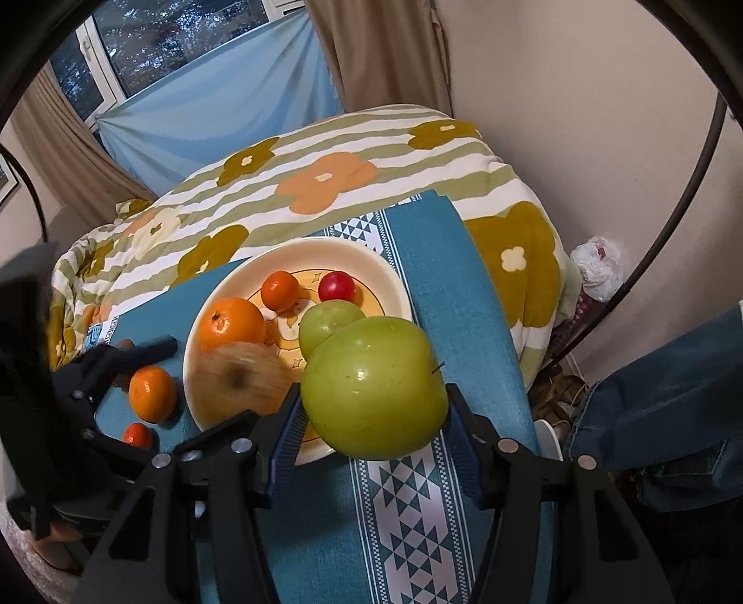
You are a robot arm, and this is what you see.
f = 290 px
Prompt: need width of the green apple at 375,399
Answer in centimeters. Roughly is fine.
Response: roughly 5 cm

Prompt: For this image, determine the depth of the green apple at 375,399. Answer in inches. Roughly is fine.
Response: Approximately 3 in.

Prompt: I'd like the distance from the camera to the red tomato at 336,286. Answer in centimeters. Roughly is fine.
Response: Approximately 22 cm.

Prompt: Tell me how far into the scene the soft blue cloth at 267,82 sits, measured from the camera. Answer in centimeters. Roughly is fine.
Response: That's 95 cm.

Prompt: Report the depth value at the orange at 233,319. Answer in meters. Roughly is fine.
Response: Estimated at 0.20 m.

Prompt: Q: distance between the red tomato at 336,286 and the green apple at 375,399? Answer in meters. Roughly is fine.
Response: That's roughly 0.15 m.

